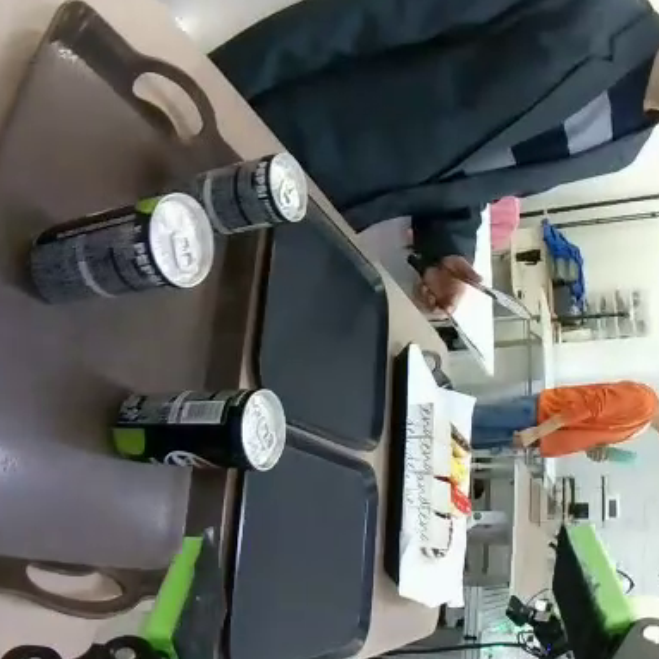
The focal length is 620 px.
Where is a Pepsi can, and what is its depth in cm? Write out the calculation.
Pixel: (203, 427)
Opposite edges: (199, 394), (199, 461)
Size in pixels = 461 - 394 = 67 px
True size ≈ 4.3 cm
Distance = focal length * true size / size in pixels = 620 * 4.3 / 67 = 39.8 cm
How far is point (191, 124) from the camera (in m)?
0.517
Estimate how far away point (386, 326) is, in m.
0.914
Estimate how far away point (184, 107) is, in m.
0.510
